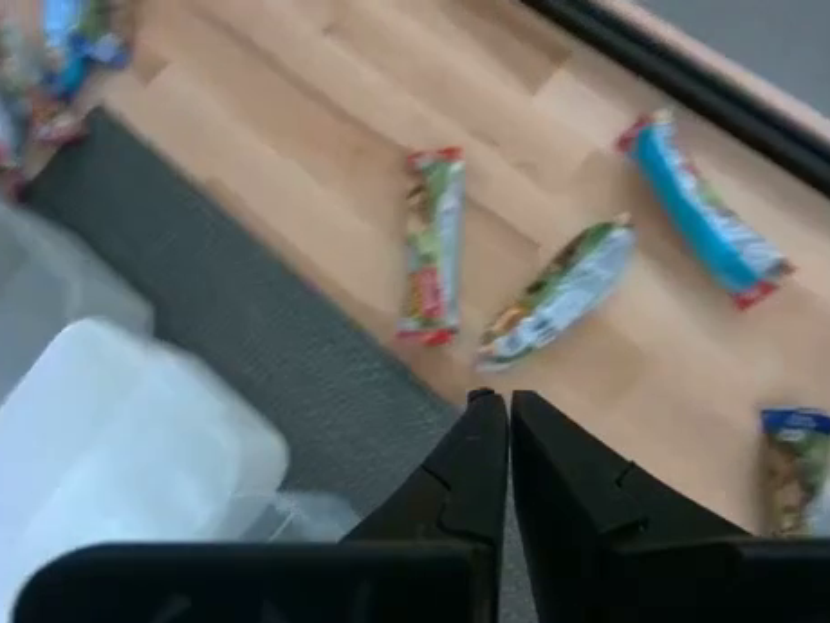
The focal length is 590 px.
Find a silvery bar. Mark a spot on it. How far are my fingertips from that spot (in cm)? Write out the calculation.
Where the fingertips would meet: pixel (520, 422), depth ≈ 10.9 cm
Silvery bar: pixel (560, 295), depth ≈ 34.8 cm
Ahead = object depth - fingertip depth = 34.8 - 10.9 = 23.9 cm
Right of the fingertips ≈ 4.7 cm
Down from the fingertips ≈ -3.4 cm
Straight-line distance = √(ahead² + right² + down²) = √(23.9² + 4.7² + (-3.4)²) = 24.6 cm
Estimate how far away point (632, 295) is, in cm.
36.0
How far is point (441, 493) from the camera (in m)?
0.068
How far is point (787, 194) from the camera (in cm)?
35.4
